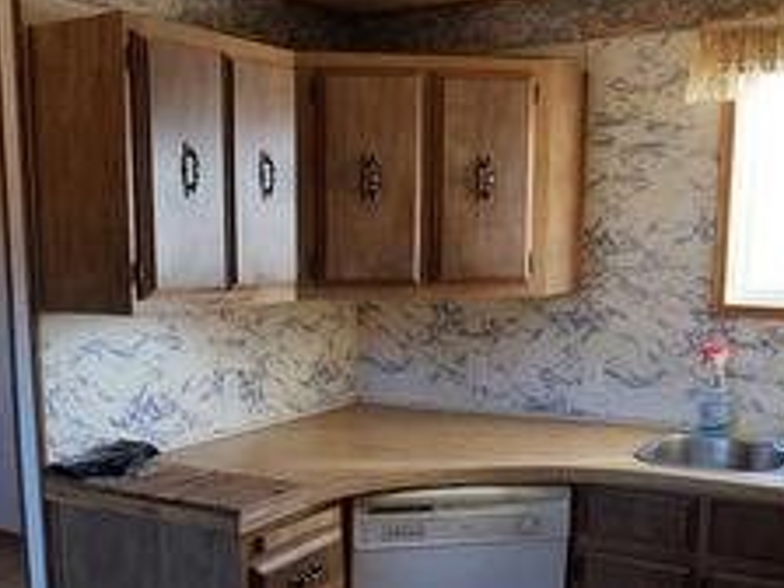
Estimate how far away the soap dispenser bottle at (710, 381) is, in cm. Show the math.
Endpoints: (712, 337), (712, 437)
True size ≈ 31.2 cm
Size in pixels = 437 − 337 = 100 px
Focal length ≈ 980 px
Depth = focal length × true size / size in pixels = 980 × 31.2 / 100 = 305.8 cm
